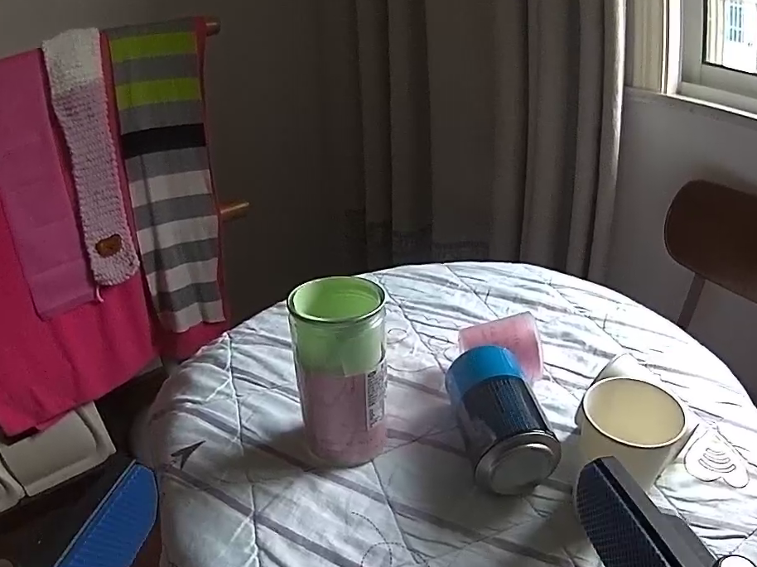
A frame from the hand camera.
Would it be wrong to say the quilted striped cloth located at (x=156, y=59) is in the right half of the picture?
Yes

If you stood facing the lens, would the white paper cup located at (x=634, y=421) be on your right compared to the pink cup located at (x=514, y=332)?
No

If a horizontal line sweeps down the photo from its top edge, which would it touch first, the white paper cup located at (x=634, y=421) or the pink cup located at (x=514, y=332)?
The pink cup

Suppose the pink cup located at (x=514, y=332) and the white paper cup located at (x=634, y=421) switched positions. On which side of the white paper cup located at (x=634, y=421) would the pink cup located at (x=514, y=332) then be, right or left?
Right

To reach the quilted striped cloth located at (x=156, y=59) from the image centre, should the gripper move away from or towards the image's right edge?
Away from

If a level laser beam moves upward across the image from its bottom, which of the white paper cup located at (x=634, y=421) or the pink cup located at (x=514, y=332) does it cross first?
The white paper cup

